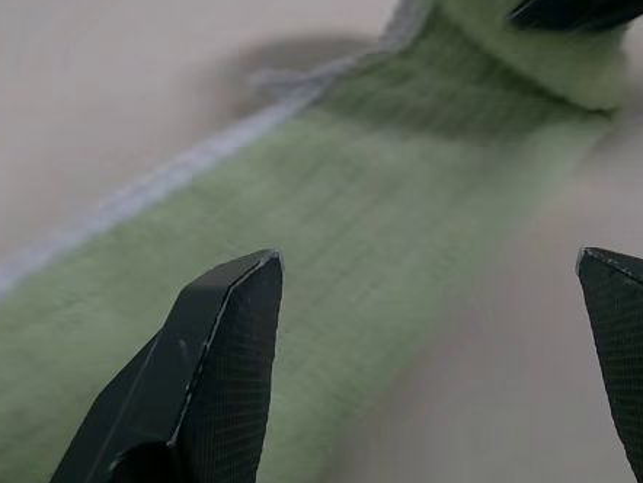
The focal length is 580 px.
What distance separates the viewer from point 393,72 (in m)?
0.243

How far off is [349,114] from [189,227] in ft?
0.265

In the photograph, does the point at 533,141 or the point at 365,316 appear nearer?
the point at 365,316

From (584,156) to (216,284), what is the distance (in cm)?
18.1

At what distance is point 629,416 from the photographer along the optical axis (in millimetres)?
82

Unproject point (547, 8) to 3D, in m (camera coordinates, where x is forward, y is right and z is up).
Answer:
(0.191, 0.079, 0.082)

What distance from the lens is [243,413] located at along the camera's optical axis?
3.02 inches

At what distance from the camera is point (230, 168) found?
0.658ft

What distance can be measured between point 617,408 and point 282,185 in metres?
0.133

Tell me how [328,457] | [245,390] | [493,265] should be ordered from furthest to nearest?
1. [493,265]
2. [328,457]
3. [245,390]

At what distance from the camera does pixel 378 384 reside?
14.5 centimetres

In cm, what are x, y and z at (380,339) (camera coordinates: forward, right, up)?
(15.6, 1.6, -2.7)

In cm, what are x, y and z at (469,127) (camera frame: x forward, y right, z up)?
(22.2, 5.8, 4.5)

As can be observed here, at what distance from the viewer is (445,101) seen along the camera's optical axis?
9.12 inches

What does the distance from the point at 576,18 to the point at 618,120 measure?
0.062m

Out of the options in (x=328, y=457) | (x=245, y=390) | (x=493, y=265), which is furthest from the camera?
(x=493, y=265)

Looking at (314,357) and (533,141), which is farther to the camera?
(533,141)

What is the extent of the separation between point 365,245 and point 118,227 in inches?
2.95

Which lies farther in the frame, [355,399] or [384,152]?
[384,152]

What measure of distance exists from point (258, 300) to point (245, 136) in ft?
0.440

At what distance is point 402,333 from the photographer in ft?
0.514

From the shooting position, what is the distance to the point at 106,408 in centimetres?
6.5

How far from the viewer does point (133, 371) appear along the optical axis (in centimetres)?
6.9
